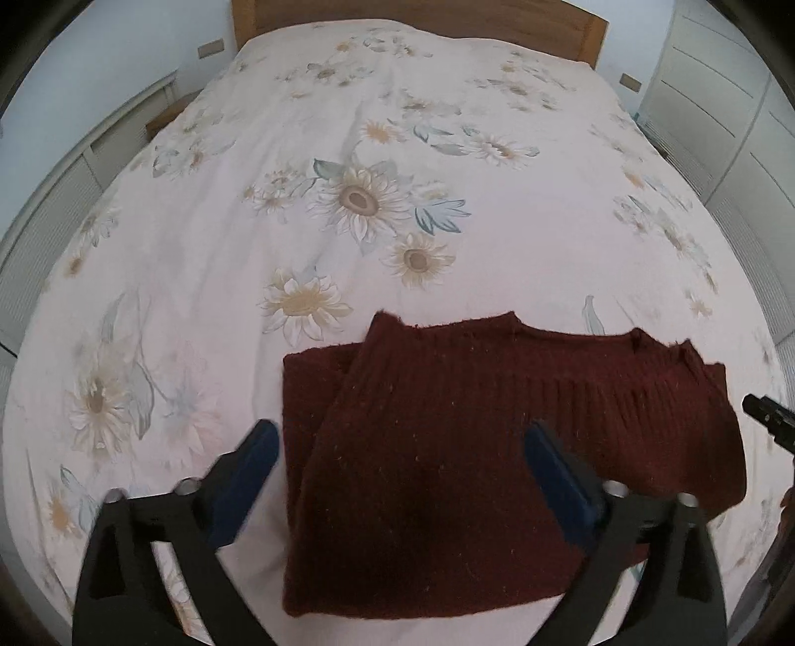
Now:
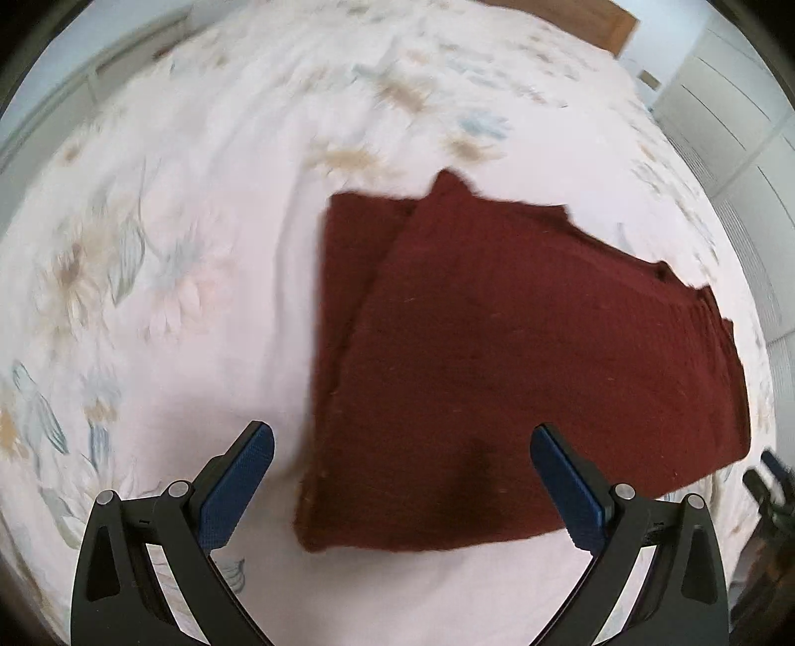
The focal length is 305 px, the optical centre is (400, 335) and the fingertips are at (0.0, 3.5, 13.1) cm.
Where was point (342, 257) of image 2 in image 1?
[293, 426]
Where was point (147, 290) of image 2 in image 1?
[162, 430]
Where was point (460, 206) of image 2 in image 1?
[394, 350]
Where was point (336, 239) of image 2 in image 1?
[288, 407]
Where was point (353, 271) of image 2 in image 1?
[302, 440]
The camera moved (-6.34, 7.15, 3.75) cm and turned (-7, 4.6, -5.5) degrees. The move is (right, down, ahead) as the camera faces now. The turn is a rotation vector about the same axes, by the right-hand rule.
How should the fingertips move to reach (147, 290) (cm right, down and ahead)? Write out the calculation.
Same point in image 1: (162, 430)
Lens distortion: too large to triangulate
Depth by eye ≈ 15.8 cm
Right of the camera ≈ -17.7 cm
Down from the camera ≈ -3.1 cm
From the fingertips = (right, down, depth) - fingertips = (-17.7, -3.1, 15.8) - (0.0, 3.5, 13.1) = (-17.7, -6.6, 2.7) cm
Between the fingers? no
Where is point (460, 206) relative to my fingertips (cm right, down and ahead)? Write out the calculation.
Same point in image 1: (394, 350)
Lens distortion: too large to triangulate
Depth by eye ≈ 20.3 cm
Right of the camera ≈ 4.4 cm
Down from the camera ≈ -9.3 cm
From the fingertips = (right, down, depth) - fingertips = (4.4, -9.3, 20.3) - (0.0, 3.5, 13.1) = (4.4, -12.8, 7.2) cm
Between the fingers? no
